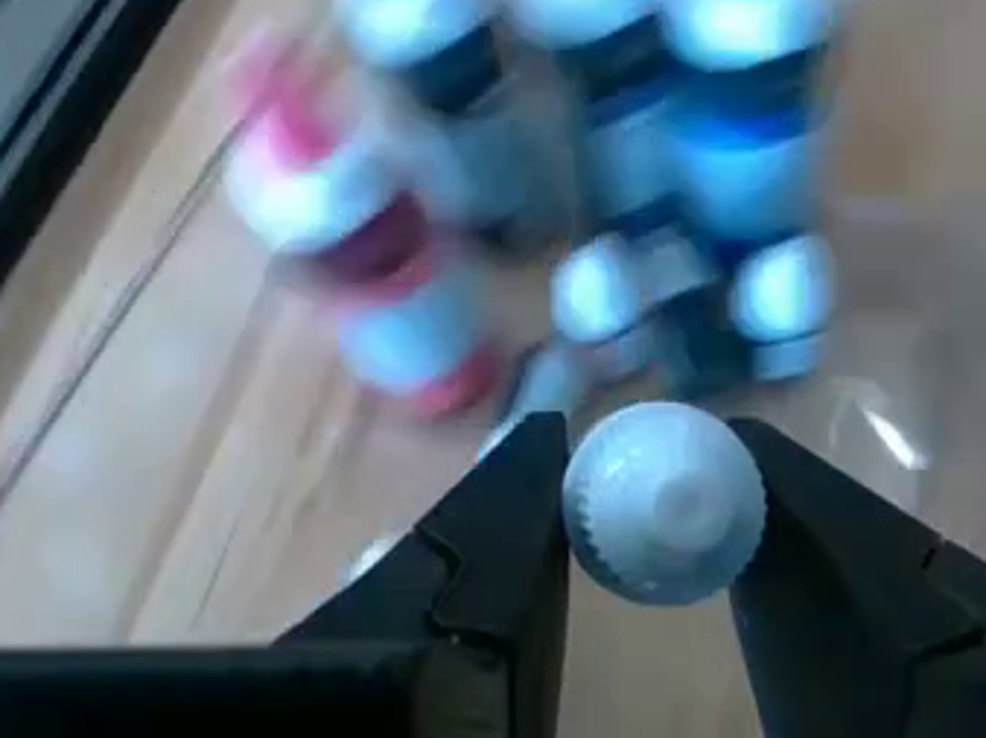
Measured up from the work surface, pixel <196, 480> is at 0.0 centimetres.
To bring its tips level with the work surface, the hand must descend 12.8 centimetres.
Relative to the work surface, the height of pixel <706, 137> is 6.5 centimetres.
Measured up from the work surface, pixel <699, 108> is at 7.2 centimetres.
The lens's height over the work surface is 23.3 centimetres.
